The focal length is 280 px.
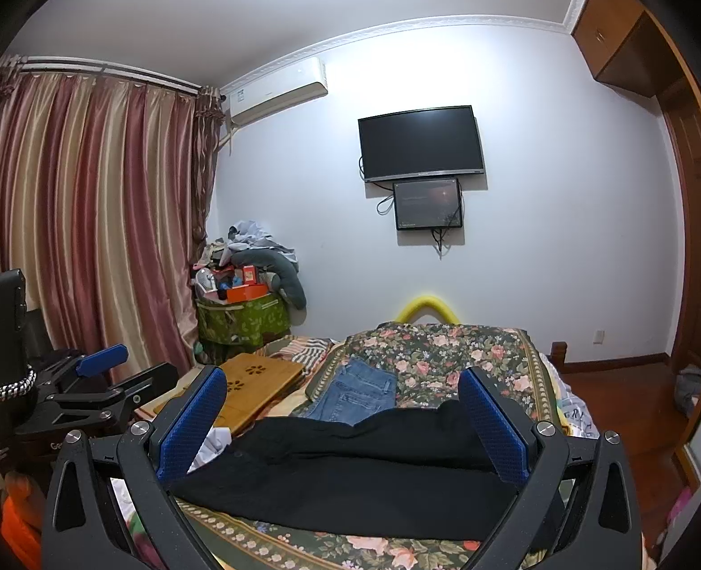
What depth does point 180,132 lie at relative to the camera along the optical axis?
66.70 inches

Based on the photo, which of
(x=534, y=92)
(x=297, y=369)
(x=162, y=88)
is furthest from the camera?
(x=162, y=88)

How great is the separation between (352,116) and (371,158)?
375 millimetres

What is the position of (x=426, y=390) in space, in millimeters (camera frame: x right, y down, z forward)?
(199, 271, 665)

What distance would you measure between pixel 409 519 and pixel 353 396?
0.501 m

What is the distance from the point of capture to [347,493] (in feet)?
1.035

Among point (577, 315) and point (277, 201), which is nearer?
point (577, 315)

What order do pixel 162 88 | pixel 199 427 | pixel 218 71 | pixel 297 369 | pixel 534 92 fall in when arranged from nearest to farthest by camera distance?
pixel 199 427, pixel 297 369, pixel 534 92, pixel 162 88, pixel 218 71

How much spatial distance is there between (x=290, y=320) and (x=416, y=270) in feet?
3.380

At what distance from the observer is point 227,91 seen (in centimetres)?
186.8

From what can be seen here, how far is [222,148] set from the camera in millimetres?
2069

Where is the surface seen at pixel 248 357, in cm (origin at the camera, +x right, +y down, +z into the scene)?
(-44.1, 31.0, 111.2)

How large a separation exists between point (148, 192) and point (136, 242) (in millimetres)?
366

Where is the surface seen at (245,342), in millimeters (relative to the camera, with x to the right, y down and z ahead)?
(-688, 379, 1709)

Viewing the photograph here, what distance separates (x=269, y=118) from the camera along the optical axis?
185.0 centimetres

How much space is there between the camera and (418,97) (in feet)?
4.755

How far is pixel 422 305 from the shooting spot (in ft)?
5.619

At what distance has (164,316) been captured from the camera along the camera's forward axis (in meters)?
1.536

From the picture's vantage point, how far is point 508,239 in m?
1.453

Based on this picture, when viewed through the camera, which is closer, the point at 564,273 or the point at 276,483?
the point at 276,483

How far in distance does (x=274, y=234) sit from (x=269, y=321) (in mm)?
663

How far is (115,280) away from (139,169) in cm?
79.1

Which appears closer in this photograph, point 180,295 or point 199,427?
point 199,427
